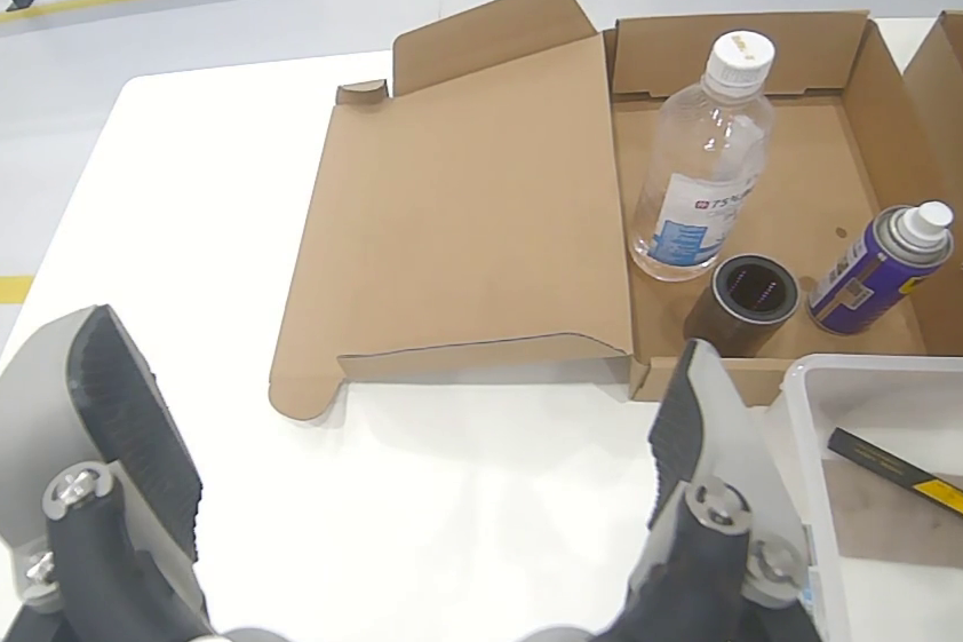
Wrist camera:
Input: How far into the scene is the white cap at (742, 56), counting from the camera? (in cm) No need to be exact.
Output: Around 27 cm.
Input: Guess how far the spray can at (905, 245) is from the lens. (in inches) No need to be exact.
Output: Around 12 in.
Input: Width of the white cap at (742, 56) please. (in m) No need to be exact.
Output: Around 0.03 m.
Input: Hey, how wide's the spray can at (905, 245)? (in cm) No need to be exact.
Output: Around 4 cm.
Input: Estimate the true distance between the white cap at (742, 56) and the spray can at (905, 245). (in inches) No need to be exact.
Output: Around 6 in.
